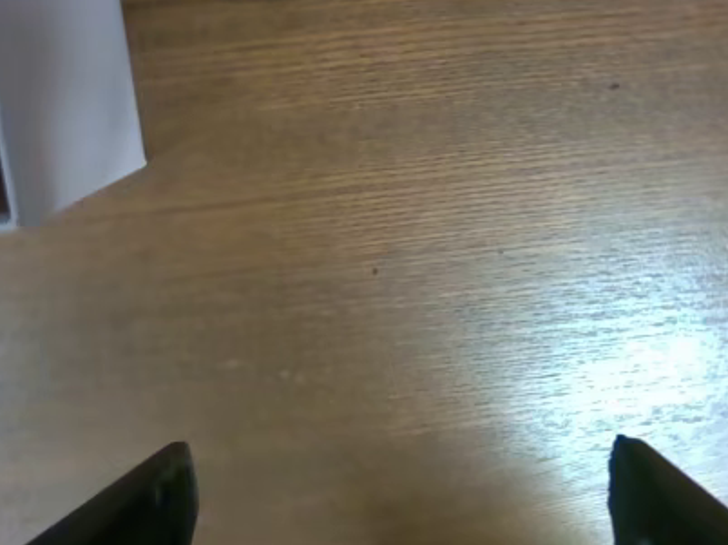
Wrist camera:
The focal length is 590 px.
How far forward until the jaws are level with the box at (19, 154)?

4.7cm

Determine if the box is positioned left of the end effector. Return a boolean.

True

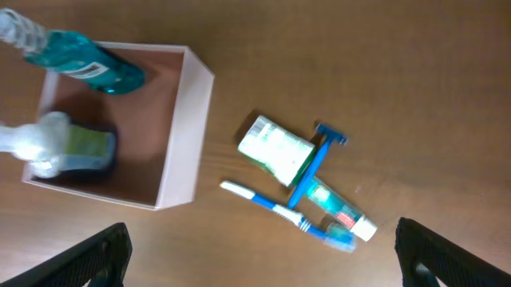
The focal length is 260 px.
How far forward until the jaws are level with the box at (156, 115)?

31.0cm

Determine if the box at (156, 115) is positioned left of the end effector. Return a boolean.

True

